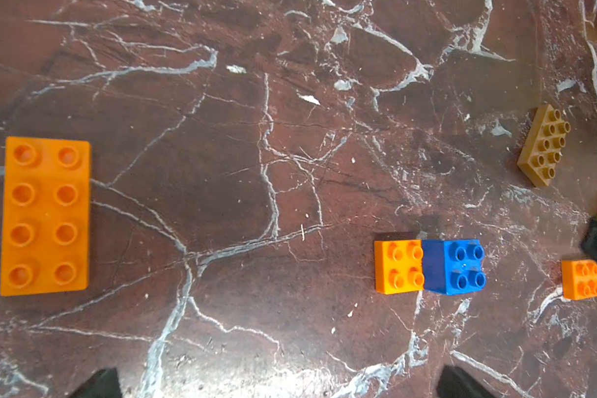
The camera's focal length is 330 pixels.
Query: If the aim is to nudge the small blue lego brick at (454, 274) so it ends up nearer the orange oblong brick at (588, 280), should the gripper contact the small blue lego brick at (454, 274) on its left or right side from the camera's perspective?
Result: Left.
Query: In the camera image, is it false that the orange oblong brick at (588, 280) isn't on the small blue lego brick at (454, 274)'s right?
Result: Yes.
